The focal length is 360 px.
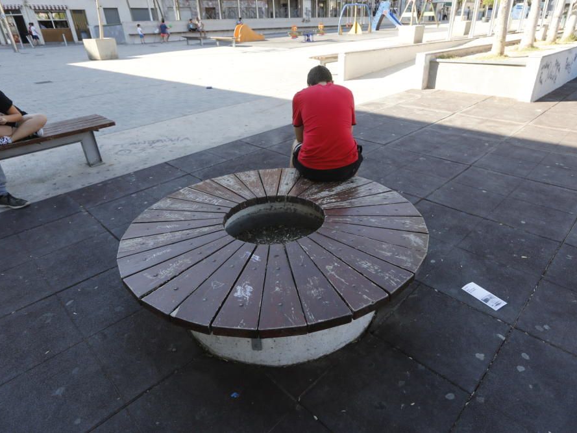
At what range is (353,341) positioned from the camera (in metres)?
2.30

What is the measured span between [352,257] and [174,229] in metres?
1.16

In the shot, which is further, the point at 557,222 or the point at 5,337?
the point at 557,222

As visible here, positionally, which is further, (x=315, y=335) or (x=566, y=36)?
(x=566, y=36)

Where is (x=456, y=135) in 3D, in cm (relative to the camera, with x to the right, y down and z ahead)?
(282, -136, 594)

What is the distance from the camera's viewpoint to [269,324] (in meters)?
1.60

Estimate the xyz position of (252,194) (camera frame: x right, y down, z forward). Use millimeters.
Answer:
(-277, -169, 2771)

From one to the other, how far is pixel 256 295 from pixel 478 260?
212 centimetres

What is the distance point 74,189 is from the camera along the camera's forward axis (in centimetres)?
461

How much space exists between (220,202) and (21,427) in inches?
65.5

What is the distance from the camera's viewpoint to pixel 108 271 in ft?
10.1

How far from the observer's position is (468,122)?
6579 mm

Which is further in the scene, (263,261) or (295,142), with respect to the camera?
(295,142)

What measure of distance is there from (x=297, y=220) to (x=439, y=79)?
8258 millimetres

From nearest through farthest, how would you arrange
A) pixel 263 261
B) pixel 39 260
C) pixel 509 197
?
1. pixel 263 261
2. pixel 39 260
3. pixel 509 197

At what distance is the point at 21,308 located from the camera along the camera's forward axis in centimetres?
271

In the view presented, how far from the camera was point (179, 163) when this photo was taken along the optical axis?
207 inches

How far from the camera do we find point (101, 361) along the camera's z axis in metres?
2.25

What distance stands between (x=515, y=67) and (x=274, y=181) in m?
7.69

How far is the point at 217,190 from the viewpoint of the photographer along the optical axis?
2.85 metres

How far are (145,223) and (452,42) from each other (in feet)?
59.2

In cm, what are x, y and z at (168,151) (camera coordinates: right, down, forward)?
(-190, -103, 574)

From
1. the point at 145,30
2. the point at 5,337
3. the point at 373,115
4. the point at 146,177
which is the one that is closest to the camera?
the point at 5,337
